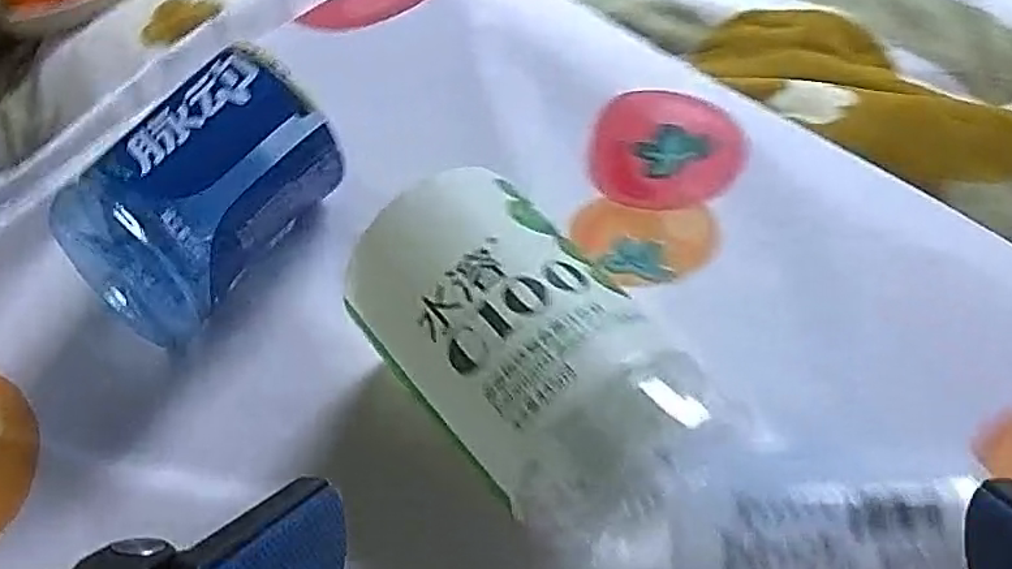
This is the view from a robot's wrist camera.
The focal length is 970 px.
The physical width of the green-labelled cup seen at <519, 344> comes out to 5.4 centimetres.
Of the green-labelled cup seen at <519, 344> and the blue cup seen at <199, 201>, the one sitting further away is the blue cup.
